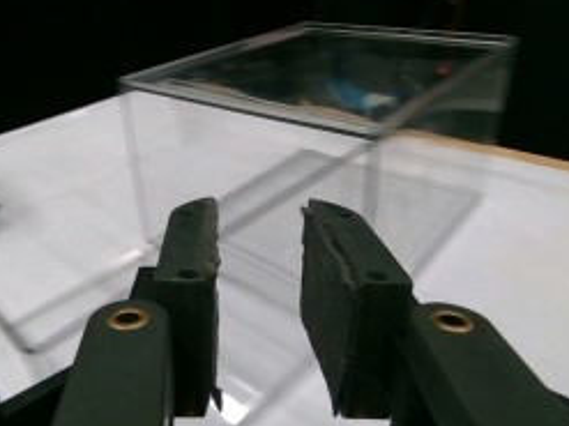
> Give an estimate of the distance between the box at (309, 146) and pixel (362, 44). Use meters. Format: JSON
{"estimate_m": 0.174}
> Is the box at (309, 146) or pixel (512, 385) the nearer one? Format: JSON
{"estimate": "pixel (512, 385)"}
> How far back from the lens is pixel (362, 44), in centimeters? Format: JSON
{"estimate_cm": 37.4}
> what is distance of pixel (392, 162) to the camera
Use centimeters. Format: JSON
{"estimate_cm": 22.1}
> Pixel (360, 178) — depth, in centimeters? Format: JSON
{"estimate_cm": 21.6}
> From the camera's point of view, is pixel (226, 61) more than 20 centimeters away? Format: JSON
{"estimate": true}
